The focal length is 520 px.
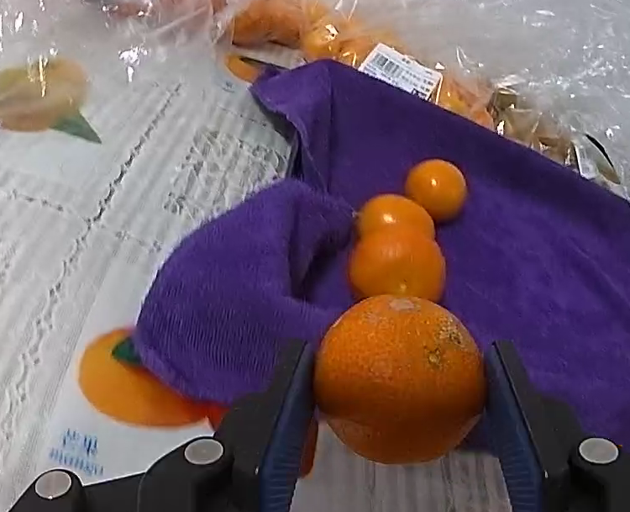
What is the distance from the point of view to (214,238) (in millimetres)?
174

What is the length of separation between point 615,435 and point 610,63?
0.332 meters

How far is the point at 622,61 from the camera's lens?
14.37 inches

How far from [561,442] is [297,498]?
100mm

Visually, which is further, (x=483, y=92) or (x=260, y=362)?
(x=483, y=92)

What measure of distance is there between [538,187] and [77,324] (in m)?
0.310

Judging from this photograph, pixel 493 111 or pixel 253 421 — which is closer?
pixel 253 421

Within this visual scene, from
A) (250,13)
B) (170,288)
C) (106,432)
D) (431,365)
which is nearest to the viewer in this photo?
(431,365)

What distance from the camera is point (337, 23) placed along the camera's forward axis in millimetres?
373

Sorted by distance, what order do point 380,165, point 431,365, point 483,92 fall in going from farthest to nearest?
point 483,92, point 380,165, point 431,365

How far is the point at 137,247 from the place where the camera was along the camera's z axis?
0.656 ft

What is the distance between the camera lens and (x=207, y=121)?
280 millimetres

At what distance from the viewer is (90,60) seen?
25.7 centimetres

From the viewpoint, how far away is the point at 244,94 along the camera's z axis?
313 mm

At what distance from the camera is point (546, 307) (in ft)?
0.880

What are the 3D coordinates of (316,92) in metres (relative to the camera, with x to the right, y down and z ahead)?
(-0.001, -0.085, 0.263)

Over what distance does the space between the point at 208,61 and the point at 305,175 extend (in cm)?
14.5

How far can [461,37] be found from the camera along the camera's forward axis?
394 mm

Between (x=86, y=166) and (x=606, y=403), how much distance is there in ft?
0.809

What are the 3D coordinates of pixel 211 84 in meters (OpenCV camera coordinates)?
(-0.067, -0.105, 0.308)

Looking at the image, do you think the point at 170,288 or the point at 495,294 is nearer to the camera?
the point at 170,288

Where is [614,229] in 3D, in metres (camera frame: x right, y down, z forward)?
(0.230, -0.018, 0.351)

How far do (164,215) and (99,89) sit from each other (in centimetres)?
10.2
